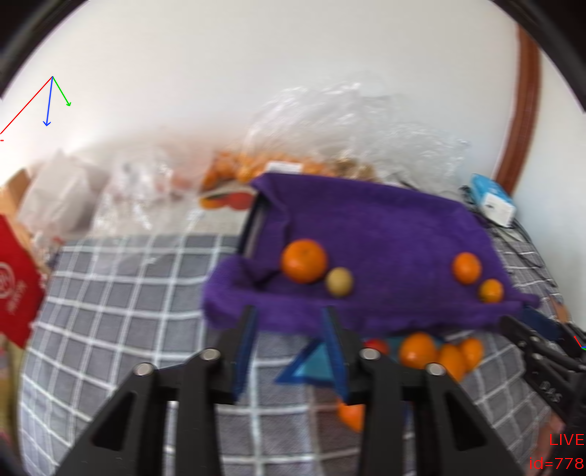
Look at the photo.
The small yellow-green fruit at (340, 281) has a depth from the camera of 19cm.
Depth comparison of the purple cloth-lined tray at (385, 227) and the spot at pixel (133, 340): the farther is the purple cloth-lined tray at (385, 227).
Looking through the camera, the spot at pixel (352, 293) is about 20cm away.
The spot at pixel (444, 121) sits 35cm from the camera.
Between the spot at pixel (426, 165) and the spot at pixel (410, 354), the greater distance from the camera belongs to the spot at pixel (426, 165).
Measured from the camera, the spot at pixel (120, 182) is 24cm away.
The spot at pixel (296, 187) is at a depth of 29cm.
